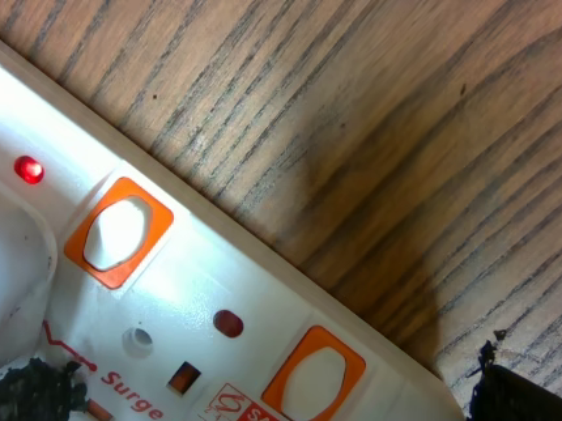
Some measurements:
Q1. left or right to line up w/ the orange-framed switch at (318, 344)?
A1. right

